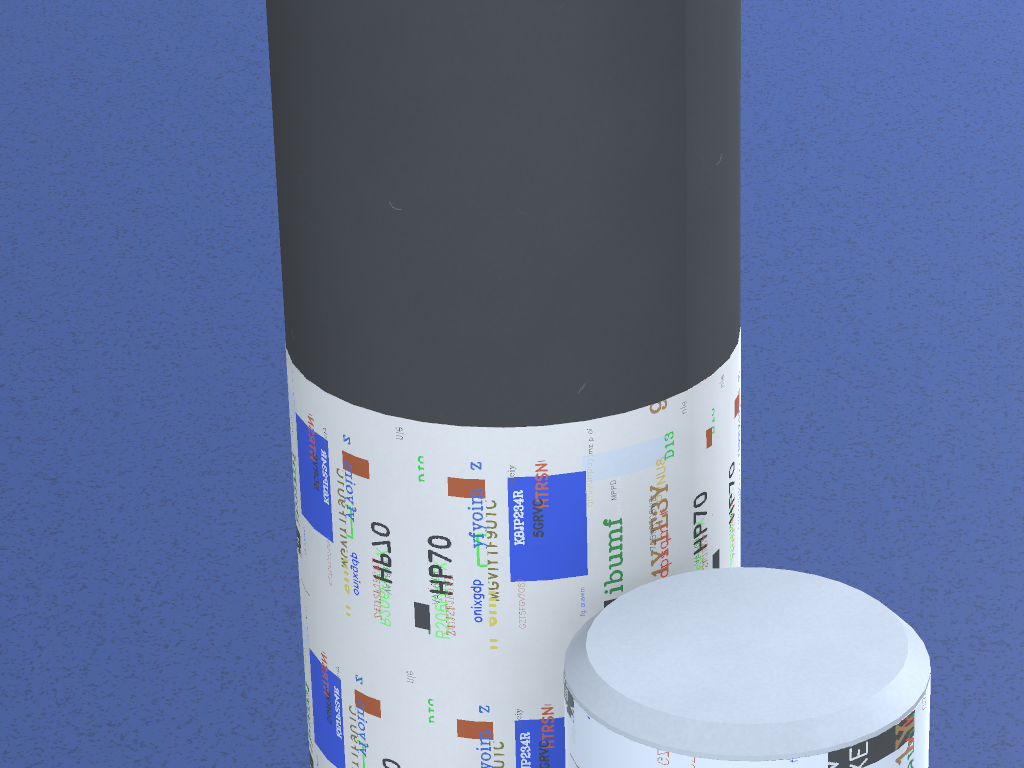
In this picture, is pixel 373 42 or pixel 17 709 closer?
pixel 373 42

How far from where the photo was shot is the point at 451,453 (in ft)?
2.094

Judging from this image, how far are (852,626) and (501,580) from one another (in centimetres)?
6.6

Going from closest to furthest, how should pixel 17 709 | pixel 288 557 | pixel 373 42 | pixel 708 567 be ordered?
pixel 373 42, pixel 708 567, pixel 17 709, pixel 288 557

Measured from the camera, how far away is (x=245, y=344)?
105.2cm

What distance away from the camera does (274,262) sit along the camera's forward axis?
3.642 feet

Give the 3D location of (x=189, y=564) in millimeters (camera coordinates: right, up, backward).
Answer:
(-86, -48, -923)

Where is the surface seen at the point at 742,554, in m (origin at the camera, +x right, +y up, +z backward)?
(0.061, -0.045, -0.920)

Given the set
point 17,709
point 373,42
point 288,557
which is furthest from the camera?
point 288,557

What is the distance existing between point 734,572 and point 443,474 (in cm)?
5.8

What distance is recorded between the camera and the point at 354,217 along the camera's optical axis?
0.628m

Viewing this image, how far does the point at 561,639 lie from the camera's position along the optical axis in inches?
25.74

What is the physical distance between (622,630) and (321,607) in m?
0.072

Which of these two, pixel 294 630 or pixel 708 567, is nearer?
pixel 708 567

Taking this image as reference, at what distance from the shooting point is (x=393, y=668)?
66.4 cm

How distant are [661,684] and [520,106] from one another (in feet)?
0.343

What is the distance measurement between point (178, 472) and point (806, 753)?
0.403m

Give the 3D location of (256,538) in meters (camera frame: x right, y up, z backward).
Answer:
(-0.069, -0.042, -0.936)

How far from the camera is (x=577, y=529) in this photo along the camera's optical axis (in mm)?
645

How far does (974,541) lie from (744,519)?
62 mm

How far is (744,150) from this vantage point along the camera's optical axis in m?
1.189

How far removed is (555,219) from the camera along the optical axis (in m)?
0.618

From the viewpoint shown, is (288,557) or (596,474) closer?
(596,474)
